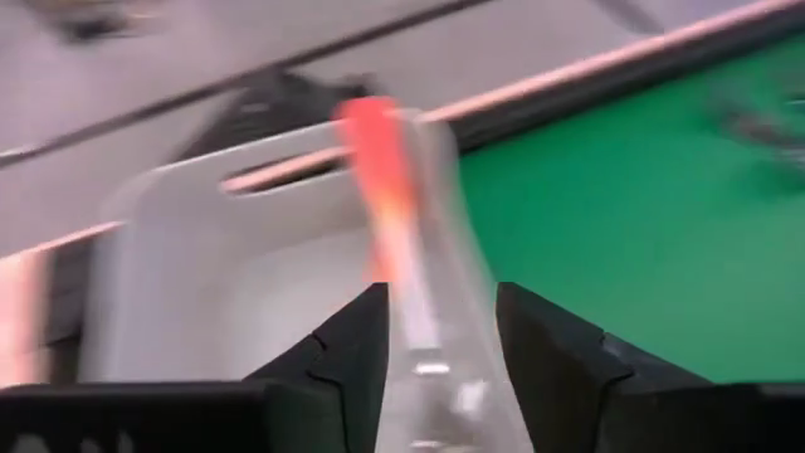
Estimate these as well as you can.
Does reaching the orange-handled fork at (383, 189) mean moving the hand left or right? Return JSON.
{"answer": "left"}
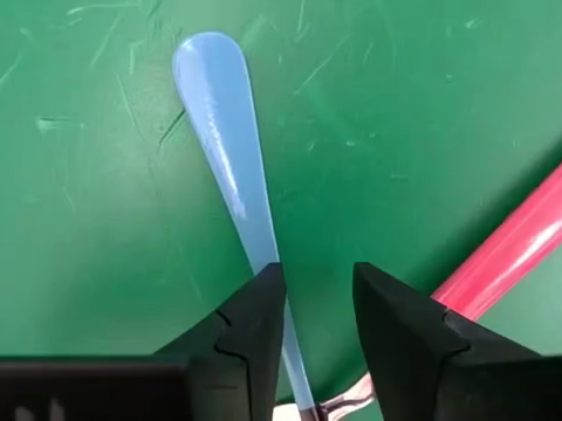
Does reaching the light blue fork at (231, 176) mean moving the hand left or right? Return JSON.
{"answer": "left"}
